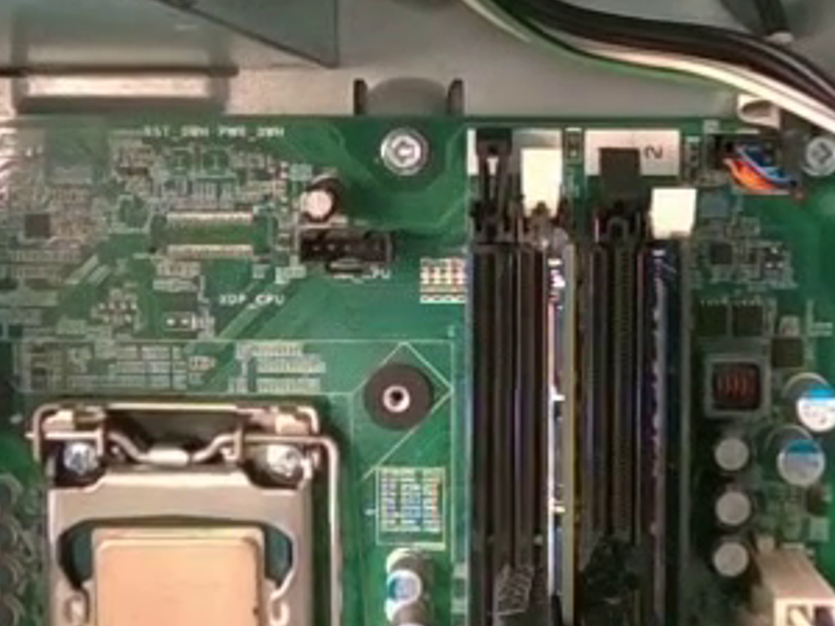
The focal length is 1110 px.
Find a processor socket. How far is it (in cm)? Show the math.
Position in the image: (179, 616)
Endpoints: (93, 621), (265, 621)
Span in the image = 265 - 93 = 172 px
Actual span: about 3.0 cm
Depth = focal length * actual span / span in the image = 1110 * 3.0 / 172 = 19.4 cm
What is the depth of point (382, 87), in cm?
20.2
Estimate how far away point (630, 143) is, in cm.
19.2
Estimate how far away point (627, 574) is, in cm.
18.4
